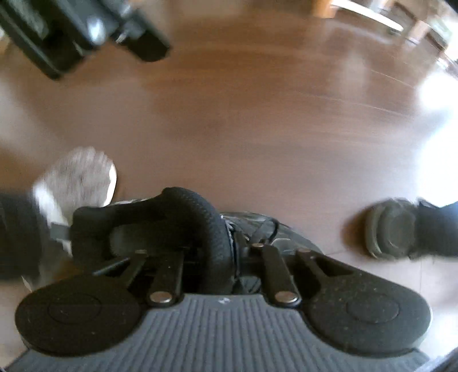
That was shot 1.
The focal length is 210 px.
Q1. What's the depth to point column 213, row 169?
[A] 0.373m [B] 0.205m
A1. [A]

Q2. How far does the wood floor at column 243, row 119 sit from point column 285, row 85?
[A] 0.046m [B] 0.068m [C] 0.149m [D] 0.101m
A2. [C]

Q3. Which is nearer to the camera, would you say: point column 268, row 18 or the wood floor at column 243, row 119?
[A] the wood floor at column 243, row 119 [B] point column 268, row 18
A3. [A]

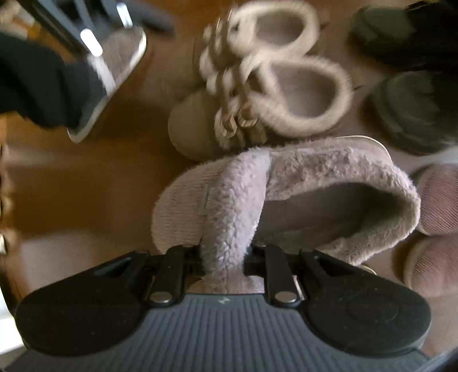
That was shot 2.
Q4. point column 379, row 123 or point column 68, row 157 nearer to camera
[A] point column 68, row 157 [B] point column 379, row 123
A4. [B]

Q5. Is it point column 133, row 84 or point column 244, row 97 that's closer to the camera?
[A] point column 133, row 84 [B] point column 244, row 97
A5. [B]

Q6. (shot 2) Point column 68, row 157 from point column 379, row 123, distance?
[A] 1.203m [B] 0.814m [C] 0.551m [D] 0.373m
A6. [C]

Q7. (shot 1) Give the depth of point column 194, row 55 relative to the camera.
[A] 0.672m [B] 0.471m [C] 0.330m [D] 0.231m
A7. [B]

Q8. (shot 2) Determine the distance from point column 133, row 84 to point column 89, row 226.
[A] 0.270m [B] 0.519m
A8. [A]

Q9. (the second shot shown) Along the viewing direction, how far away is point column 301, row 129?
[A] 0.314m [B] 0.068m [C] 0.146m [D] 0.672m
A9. [C]

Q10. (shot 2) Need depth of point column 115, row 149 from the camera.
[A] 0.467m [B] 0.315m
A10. [B]

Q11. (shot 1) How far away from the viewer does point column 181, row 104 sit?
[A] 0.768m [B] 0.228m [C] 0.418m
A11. [C]

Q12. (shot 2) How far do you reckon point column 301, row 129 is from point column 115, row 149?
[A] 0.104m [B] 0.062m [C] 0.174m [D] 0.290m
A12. [D]

